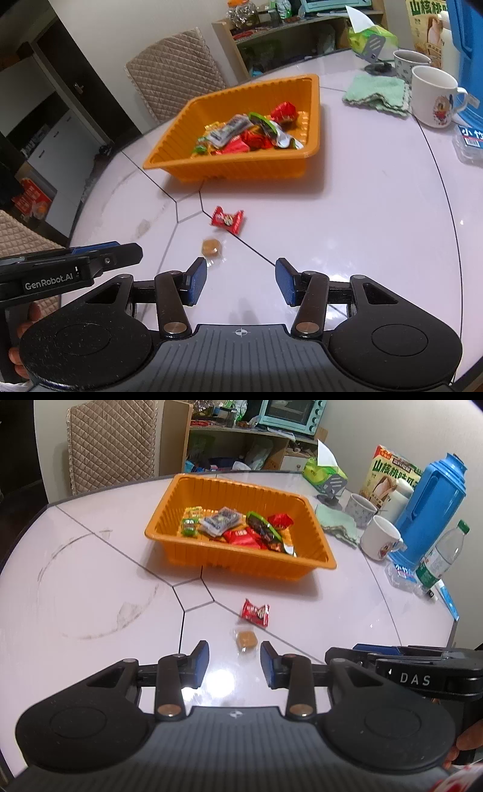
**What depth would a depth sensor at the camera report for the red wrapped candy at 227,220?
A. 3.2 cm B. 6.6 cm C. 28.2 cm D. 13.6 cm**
C

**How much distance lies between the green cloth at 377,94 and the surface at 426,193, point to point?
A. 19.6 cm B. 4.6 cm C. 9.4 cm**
A

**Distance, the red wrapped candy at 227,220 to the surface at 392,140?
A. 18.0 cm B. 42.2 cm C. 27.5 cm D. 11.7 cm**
C

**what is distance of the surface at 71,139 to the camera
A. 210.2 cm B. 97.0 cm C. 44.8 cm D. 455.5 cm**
A

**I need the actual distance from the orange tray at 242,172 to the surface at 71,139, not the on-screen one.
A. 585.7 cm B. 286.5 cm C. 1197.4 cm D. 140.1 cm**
B

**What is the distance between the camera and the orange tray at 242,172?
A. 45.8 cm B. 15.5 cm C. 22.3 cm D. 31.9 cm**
D

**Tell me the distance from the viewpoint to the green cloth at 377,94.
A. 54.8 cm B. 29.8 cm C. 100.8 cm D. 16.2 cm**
B

